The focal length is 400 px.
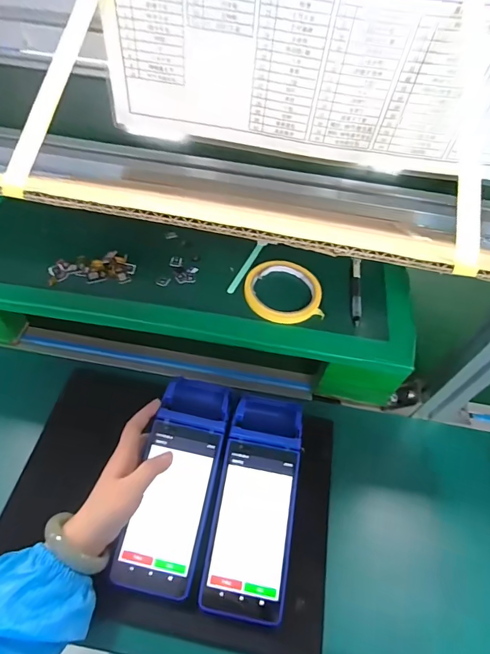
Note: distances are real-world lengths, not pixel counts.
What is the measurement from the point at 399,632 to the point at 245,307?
14.92 inches

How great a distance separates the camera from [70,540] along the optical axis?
1.151 feet

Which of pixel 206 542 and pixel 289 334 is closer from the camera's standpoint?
pixel 206 542

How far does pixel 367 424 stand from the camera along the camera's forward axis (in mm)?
556

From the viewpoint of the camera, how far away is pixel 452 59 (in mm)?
237

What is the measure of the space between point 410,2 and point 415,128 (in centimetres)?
7.0

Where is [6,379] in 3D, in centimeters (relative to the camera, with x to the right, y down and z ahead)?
(-35.6, 7.9, 57.8)

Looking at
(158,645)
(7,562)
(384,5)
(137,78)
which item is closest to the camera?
(384,5)

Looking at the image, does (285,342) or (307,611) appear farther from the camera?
(285,342)

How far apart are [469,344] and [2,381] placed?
0.613 meters

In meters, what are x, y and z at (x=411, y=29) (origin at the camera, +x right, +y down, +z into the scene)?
(0.091, -0.163, 0.227)

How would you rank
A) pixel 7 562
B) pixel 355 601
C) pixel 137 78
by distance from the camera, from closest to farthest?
1. pixel 137 78
2. pixel 7 562
3. pixel 355 601

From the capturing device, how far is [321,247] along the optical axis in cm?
17.1

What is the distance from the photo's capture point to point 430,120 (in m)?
0.265

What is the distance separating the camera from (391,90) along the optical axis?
0.253 metres

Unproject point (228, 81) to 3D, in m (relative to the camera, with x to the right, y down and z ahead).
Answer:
(-0.011, -0.161, 0.268)

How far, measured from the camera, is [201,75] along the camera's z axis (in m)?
0.268

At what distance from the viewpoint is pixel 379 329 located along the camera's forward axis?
0.475 m

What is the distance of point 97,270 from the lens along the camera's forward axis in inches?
19.51

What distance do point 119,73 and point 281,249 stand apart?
11.72 inches

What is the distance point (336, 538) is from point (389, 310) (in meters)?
0.281

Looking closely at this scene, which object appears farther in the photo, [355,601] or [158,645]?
[355,601]
